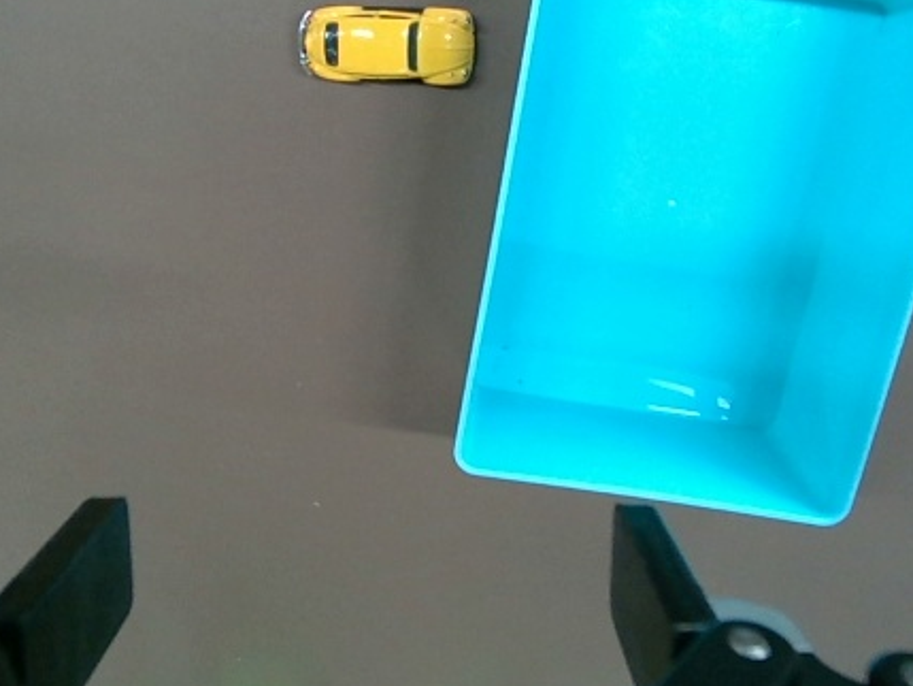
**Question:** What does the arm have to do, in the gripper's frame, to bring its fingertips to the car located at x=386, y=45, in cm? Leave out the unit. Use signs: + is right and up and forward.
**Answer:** (-1.5, 12.8, 36.3)

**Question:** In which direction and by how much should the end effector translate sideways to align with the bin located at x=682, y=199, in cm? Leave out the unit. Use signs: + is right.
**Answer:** 18.3

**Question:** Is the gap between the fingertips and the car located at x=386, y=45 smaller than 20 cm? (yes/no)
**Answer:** no

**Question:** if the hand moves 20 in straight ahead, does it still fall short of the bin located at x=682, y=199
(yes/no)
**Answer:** no

